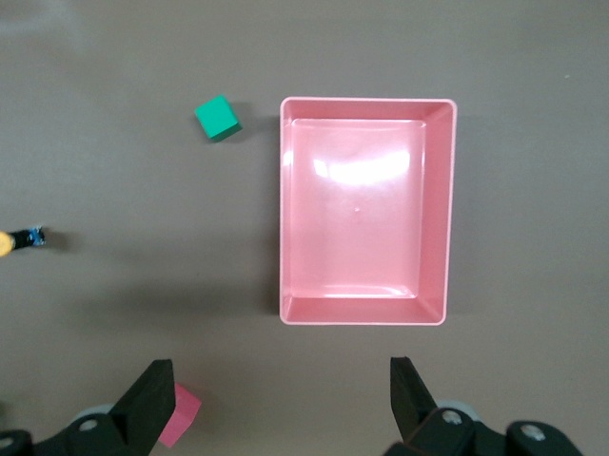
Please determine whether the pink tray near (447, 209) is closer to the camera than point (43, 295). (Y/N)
Y.
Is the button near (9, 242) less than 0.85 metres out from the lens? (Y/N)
Y.
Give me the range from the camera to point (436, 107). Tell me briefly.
About 0.533 metres.
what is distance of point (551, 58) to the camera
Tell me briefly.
0.585 metres from the camera.
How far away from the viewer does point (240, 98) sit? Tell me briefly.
Roughly 0.594 metres from the viewpoint.
